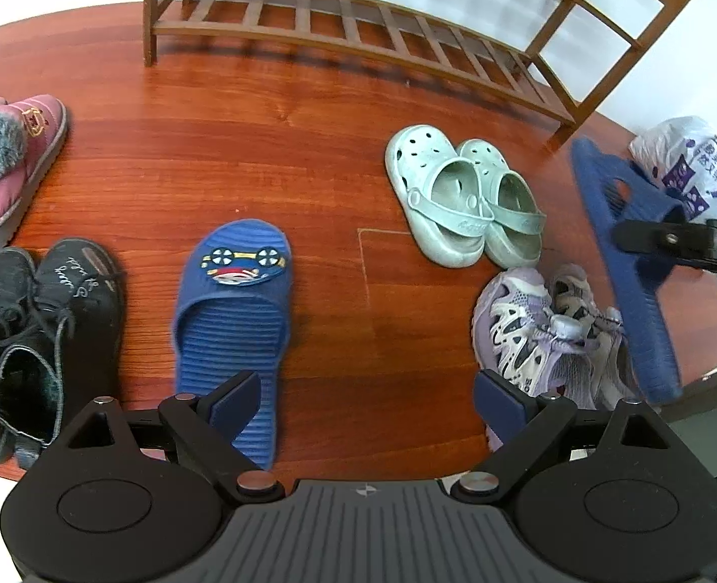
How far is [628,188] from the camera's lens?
200mm

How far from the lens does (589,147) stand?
225 mm

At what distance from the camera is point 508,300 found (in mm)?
318

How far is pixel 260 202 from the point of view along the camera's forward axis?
323 millimetres

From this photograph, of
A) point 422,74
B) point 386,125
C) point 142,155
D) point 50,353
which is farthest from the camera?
point 422,74

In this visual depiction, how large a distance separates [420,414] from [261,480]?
240mm

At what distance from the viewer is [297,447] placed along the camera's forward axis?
0.244 m

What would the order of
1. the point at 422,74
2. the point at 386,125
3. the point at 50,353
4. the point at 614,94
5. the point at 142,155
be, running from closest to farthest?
the point at 50,353 → the point at 142,155 → the point at 386,125 → the point at 422,74 → the point at 614,94

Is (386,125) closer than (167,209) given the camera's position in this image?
No

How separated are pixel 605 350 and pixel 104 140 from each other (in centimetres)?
52.9

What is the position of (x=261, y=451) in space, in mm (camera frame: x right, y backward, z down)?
(-60, -212, 98)

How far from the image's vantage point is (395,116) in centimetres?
44.2

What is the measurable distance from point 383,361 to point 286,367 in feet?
0.251

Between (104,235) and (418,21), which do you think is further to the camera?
(418,21)

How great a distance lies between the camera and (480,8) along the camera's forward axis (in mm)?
538

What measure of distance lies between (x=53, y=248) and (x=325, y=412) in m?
0.238

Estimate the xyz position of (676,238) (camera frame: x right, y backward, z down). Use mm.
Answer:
(177, -153, -29)

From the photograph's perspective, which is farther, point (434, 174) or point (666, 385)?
point (434, 174)

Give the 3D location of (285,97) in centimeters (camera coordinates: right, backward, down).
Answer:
(-8.7, -39.6, -22.6)

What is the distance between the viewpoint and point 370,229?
0.347 m

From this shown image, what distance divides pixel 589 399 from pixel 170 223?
15.62 inches

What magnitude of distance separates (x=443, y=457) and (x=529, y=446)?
225 mm

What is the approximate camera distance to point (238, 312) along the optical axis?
0.254 metres
